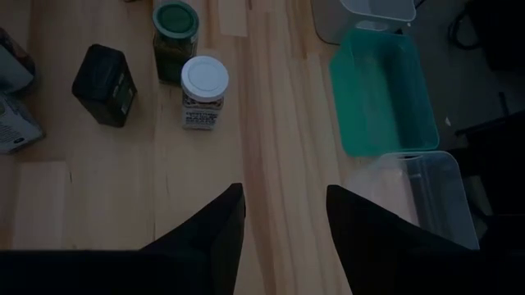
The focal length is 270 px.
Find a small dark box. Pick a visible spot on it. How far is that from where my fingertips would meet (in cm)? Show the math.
Where the fingertips would meet: at (289, 194), depth ≈ 10.9 cm
Small dark box: at (104, 90), depth ≈ 25.1 cm
Forward = object depth - fingertip depth = 25.1 - 10.9 = 14.2 cm
Right of the fingertips ≈ -16.1 cm
Down from the fingertips ≈ -7.4 cm
Total distance = √(forward² + right² + down²) = √(14.2² + (-16.1)² + (-7.4)²) = 22.7 cm
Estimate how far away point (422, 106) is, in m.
0.403
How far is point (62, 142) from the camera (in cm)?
30.0
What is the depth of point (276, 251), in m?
0.342
